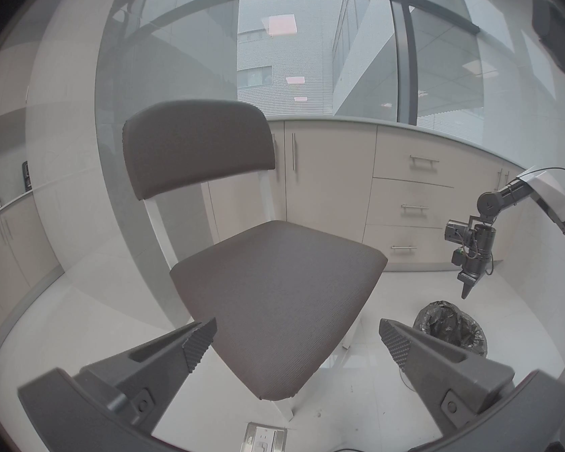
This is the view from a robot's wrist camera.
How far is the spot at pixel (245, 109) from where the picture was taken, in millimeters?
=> 426 mm
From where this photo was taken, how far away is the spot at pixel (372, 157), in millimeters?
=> 650 mm
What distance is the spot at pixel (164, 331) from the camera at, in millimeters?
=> 623 mm
